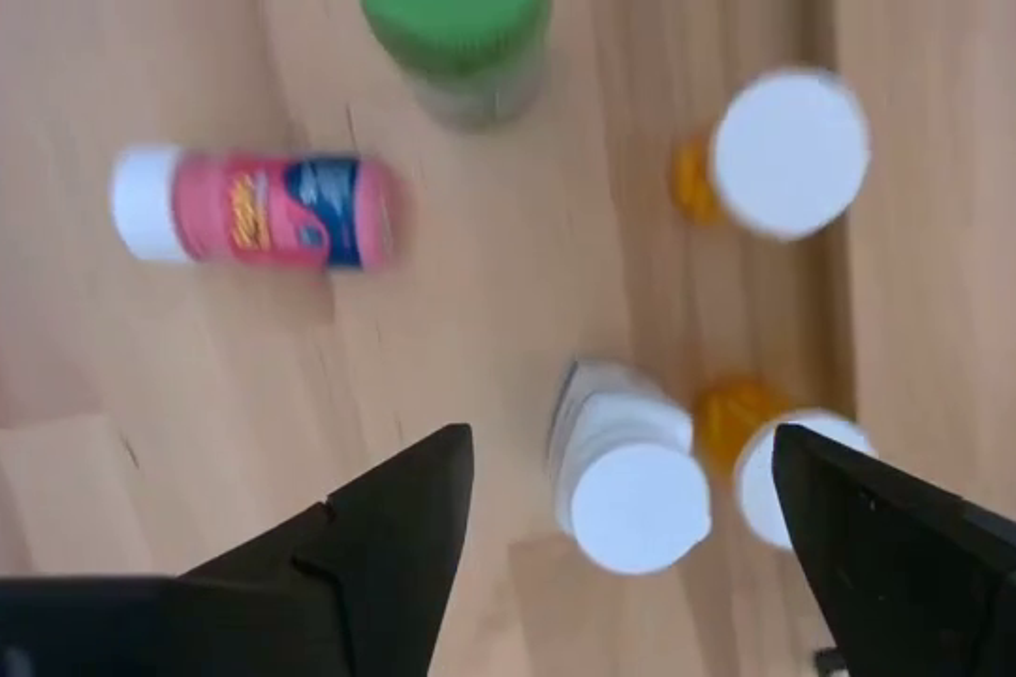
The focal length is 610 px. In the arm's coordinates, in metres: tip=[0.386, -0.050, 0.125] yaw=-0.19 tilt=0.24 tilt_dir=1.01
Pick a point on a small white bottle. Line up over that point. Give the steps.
Small white bottle: at (625, 471)
Spot straight below the gripper: (572, 343)
Offset right in the picture: about 0.007 m
Offset up in the picture: about -0.023 m
Picture right, in the arm's axes = (cos(yaw), sin(yaw)) = (cos(-0.19), sin(-0.19)) = (0.982, -0.189)
Picture up, in the arm's axes = (-sin(yaw), cos(yaw)) = (0.189, 0.982)
Move = offset right * picture right + offset up * picture up = 0.007 * (0.982, -0.189) + (-0.023) * (0.189, 0.982) = (0.003, -0.024) m
New position = tip + move = (0.386, -0.050) + (0.003, -0.024) = (0.389, -0.074) m
Distance to move = sqrt(0.003^2 + (-0.024)^2) = 0.024 m
Lined up already (within 0.02 m)? 0.024 >= 0.02, so no
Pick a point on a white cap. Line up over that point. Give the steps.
White cap: at (793, 140)
Spot straight below the gripper: (572, 343)
Offset right in the picture: about 0.055 m
Offset up in the picture: about 0.065 m
Picture right, in the arm's axes = (cos(yaw), sin(yaw)) = (cos(-0.19), sin(-0.19)) = (0.982, -0.189)
Picture up, in the arm's axes = (-sin(yaw), cos(yaw)) = (0.189, 0.982)
Move = offset right * picture right + offset up * picture up = 0.055 * (0.982, -0.189) + 0.065 * (0.189, 0.982) = (0.066, 0.053) m
New position = tip + move = (0.386, -0.050) + (0.066, 0.053) = (0.452, 0.003) m
Distance to move = sqrt(0.066^2 + 0.053^2) = 0.085 m
Lined up already (within 0.02 m)? 0.085 >= 0.02, so no
